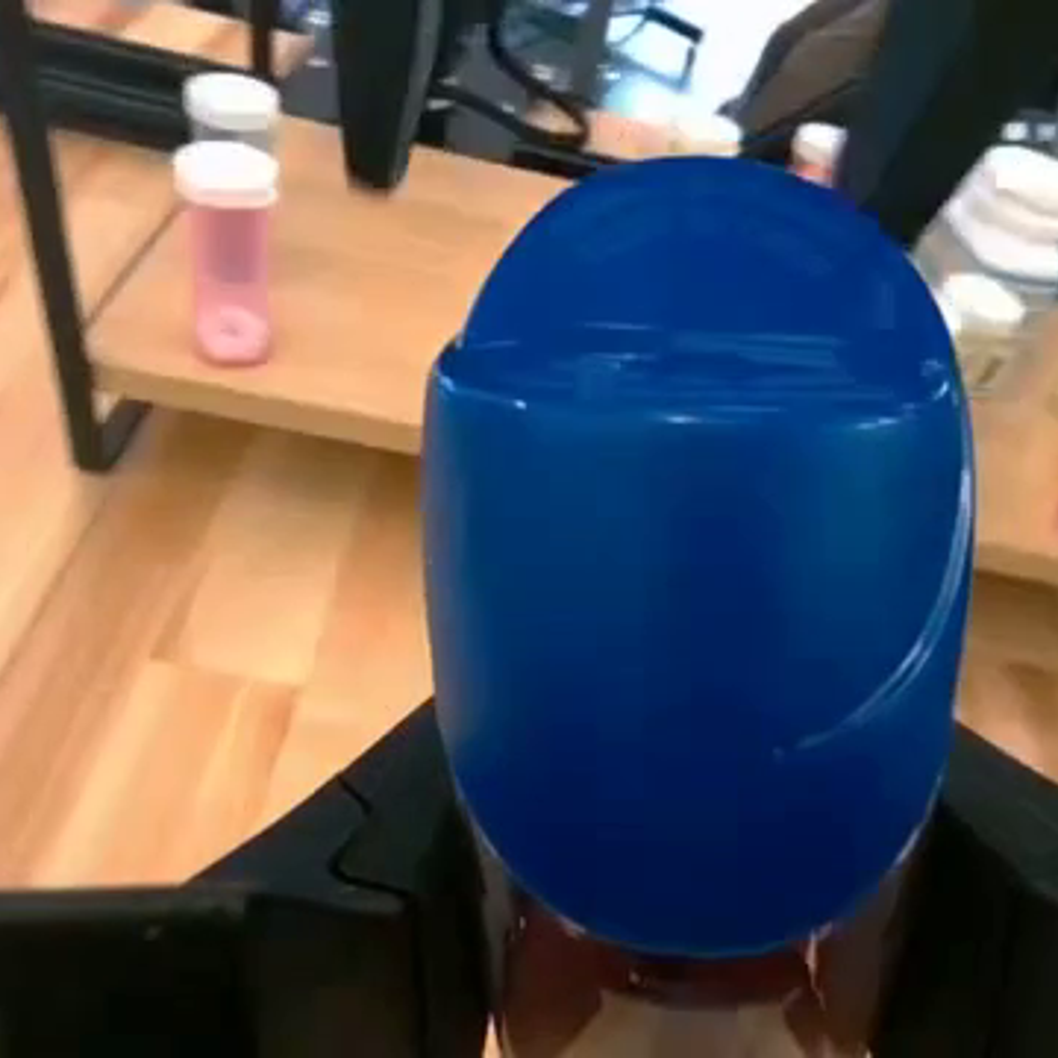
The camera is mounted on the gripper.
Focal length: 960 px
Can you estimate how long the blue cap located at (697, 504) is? Approximately 60 mm
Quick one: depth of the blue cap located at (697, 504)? Approximately 57 mm
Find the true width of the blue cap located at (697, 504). Approximately 36 mm
